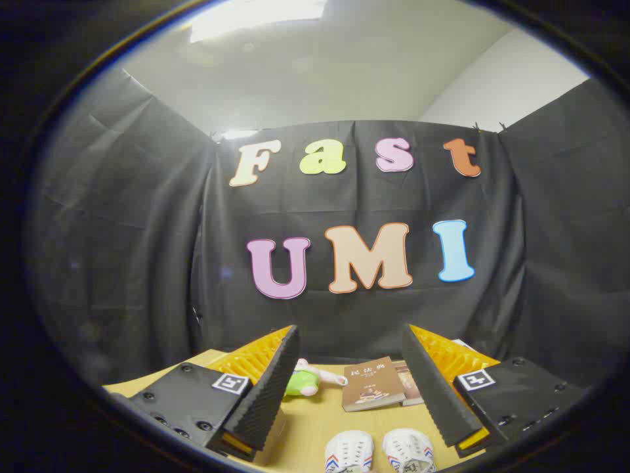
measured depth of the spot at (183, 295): 927 mm.
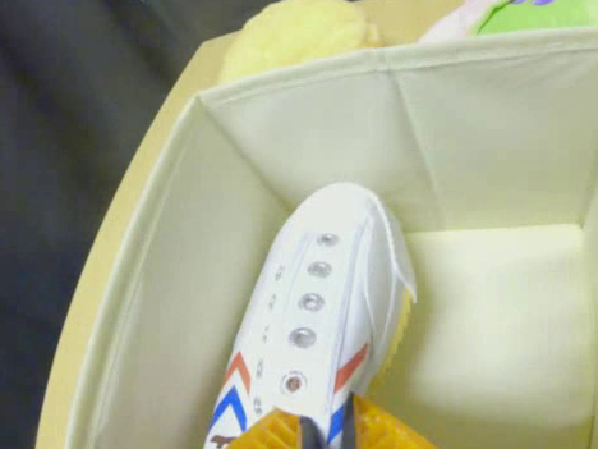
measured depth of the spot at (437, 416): 217 mm.
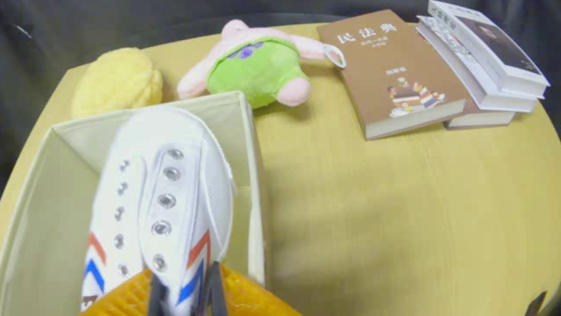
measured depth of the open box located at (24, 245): 156 mm.
